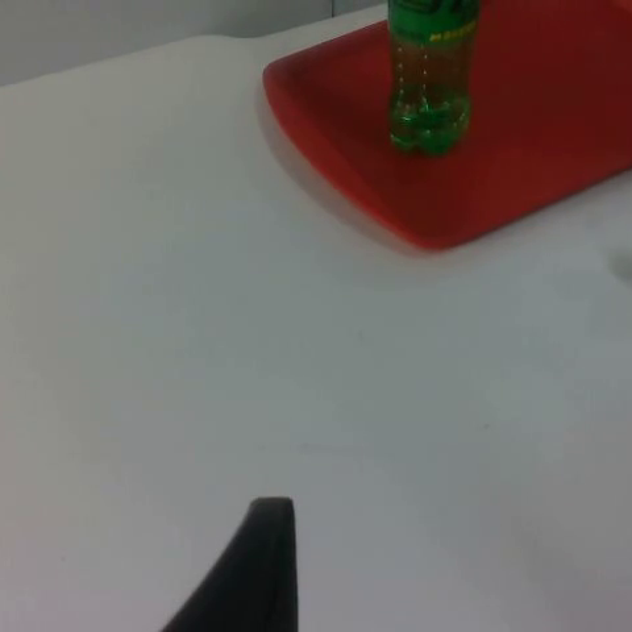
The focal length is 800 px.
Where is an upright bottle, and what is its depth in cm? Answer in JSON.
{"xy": [429, 78], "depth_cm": 56.1}
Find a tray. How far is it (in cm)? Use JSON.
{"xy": [573, 144], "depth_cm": 61.1}
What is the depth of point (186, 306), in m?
0.532
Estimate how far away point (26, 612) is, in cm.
40.6
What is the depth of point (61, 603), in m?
0.408
